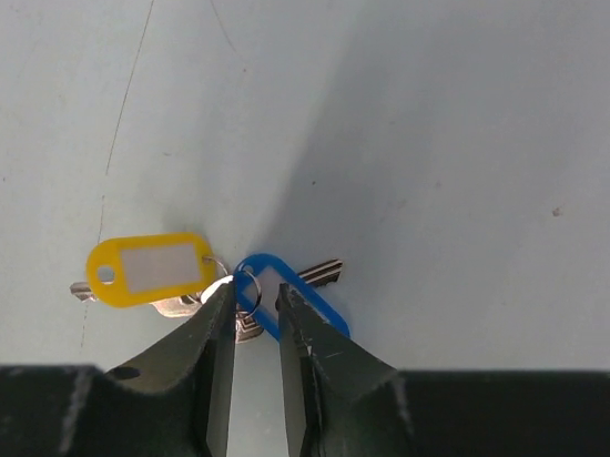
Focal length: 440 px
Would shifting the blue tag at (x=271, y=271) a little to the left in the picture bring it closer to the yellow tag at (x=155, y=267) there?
Yes

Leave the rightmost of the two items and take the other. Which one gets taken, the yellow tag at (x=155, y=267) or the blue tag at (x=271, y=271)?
The yellow tag

